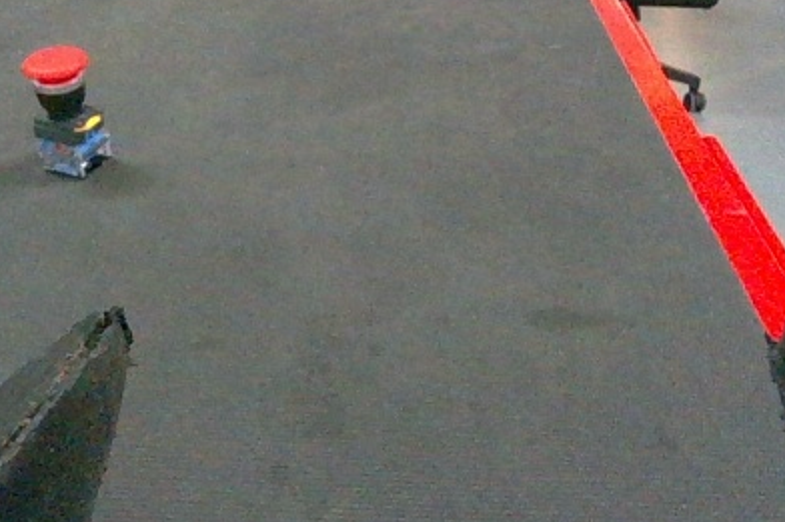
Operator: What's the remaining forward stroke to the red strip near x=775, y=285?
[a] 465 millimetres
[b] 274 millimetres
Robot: b
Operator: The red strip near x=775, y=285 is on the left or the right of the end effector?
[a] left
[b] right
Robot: b
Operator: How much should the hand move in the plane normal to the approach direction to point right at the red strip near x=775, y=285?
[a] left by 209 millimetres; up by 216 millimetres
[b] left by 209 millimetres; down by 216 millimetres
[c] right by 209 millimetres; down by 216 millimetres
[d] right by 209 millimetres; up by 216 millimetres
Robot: c
